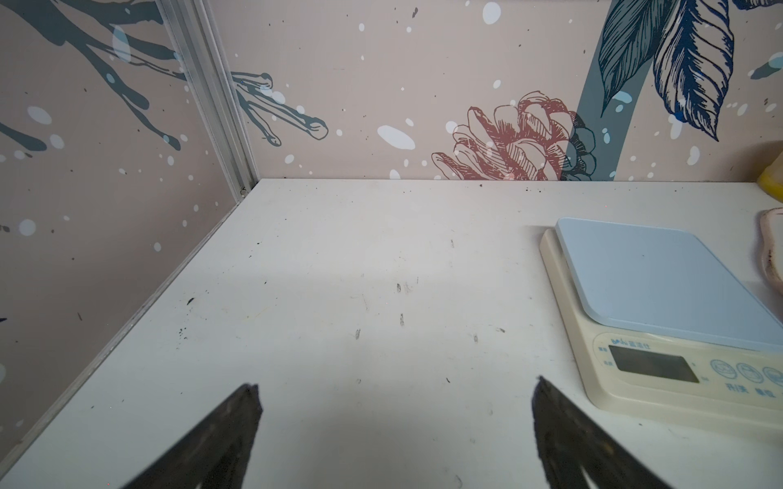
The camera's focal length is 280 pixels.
How close are the fingertips to the scale at pixel column 683, row 362, distance-wise? 22.1 cm.
